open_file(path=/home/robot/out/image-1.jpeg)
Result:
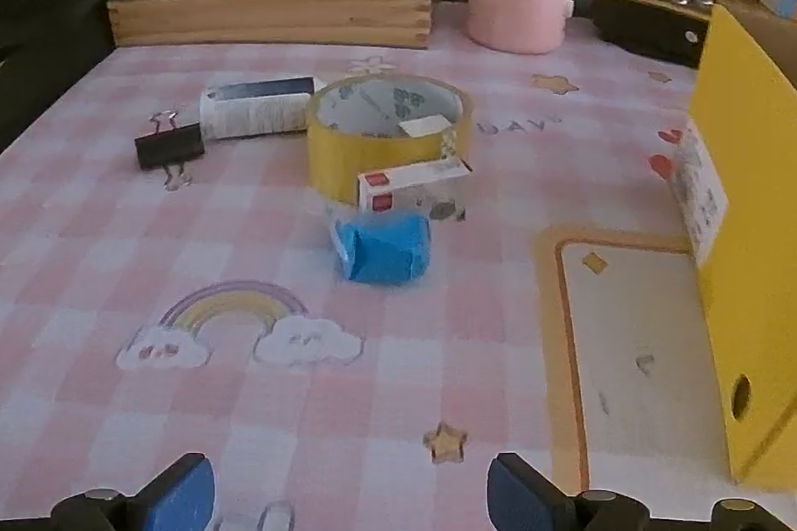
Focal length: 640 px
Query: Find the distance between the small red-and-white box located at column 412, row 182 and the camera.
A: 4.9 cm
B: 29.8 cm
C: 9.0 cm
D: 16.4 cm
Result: B
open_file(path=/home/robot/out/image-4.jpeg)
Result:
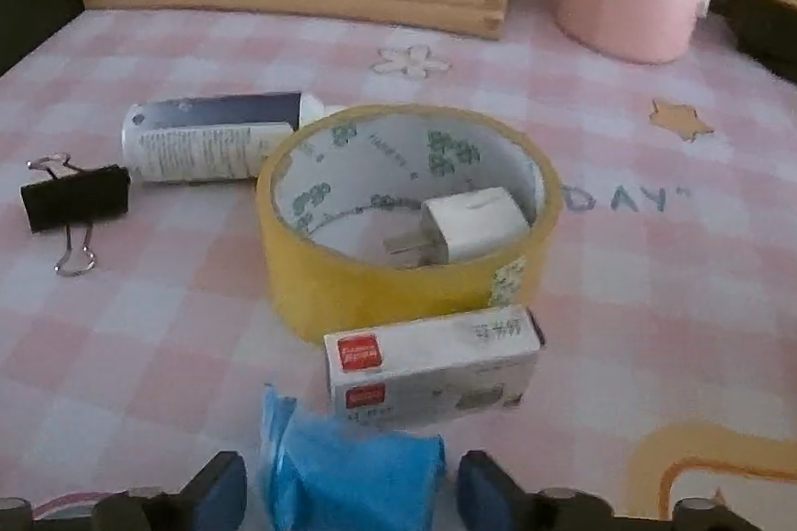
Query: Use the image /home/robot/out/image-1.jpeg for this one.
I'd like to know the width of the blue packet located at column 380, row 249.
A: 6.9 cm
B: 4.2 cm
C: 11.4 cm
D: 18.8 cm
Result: B
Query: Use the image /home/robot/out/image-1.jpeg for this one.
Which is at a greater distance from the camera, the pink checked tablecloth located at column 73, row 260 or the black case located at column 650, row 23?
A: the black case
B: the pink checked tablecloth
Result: A
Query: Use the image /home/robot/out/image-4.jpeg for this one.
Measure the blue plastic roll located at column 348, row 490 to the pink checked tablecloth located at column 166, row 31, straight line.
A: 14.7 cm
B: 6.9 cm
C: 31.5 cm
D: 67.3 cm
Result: C
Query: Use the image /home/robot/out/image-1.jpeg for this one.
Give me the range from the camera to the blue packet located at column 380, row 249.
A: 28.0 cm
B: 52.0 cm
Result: A
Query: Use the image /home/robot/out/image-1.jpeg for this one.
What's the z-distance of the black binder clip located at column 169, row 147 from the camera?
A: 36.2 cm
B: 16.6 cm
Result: A
